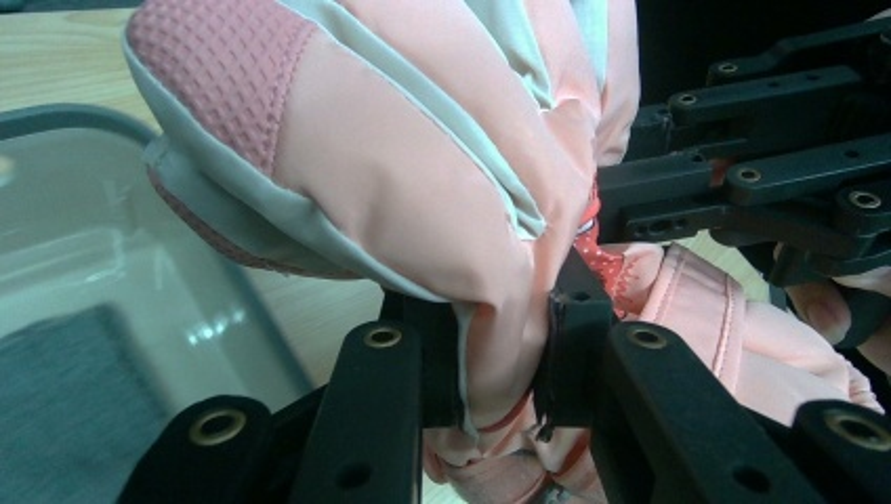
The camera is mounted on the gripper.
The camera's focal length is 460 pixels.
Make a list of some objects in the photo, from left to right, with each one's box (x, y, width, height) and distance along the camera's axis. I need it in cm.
gray cloth: [0, 307, 166, 197], 21.6 cm
clear plastic bin: [0, 105, 311, 397], 24.2 cm

